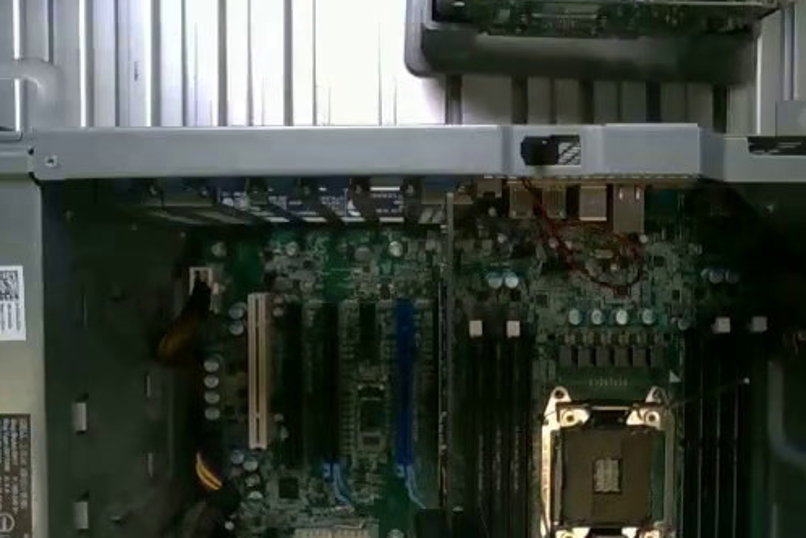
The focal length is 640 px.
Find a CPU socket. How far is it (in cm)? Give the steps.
Pixel: (606, 452)
Opposite edges: (541, 475), (674, 475)
Size in the image = 674 - 541 = 133 px
Actual size ~ 7.7 cm
Distance = focal length * actual size / size in the image = 640 * 7.7 / 133 = 37.1 cm
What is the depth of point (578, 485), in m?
0.366
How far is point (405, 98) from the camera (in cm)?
38.1
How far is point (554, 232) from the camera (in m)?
0.360
